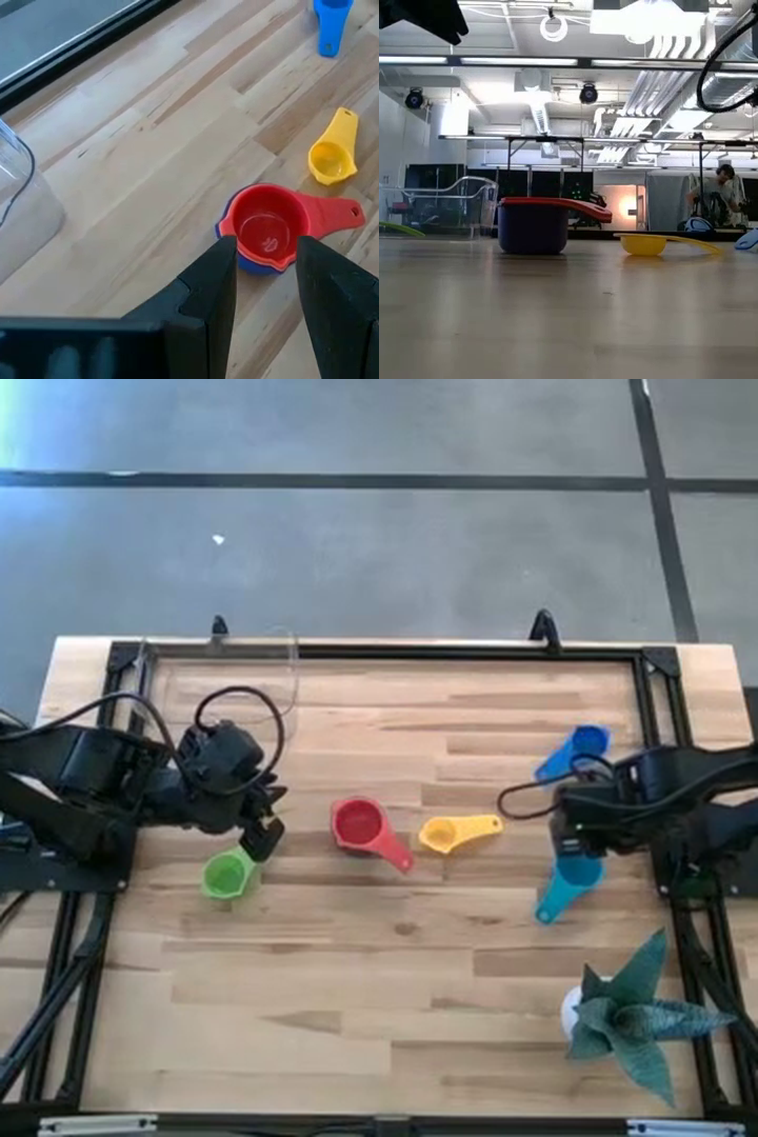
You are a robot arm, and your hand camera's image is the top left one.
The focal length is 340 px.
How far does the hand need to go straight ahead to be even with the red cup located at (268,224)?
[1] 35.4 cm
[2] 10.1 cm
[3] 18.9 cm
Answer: [3]
